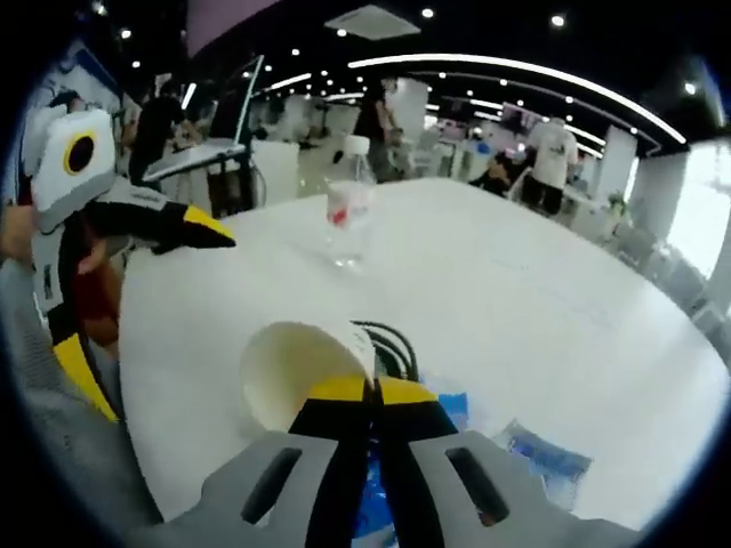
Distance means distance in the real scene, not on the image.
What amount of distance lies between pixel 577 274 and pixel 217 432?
0.659 m

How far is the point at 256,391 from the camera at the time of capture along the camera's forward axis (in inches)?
4.20

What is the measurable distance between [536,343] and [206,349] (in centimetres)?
37.6

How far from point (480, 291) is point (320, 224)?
31.3cm

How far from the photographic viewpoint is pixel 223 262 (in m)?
0.325

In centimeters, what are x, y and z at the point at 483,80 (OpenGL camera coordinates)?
(248.6, 415.7, -365.0)

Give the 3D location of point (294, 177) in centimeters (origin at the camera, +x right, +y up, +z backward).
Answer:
(-65.8, 79.7, -191.3)

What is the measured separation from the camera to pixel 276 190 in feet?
6.135

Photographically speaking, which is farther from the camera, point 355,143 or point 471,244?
point 471,244

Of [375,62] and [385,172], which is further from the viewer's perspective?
[375,62]

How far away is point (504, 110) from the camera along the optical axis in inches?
86.50

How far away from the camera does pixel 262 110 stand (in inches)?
156.32

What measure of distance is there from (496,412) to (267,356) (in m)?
0.195

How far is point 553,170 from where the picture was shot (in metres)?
1.724

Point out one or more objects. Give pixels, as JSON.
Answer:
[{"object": "water bottle", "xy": [346, 217]}]

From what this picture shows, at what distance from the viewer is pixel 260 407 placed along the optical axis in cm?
10.4

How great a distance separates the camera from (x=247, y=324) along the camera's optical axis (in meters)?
0.234

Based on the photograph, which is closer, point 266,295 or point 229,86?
point 266,295
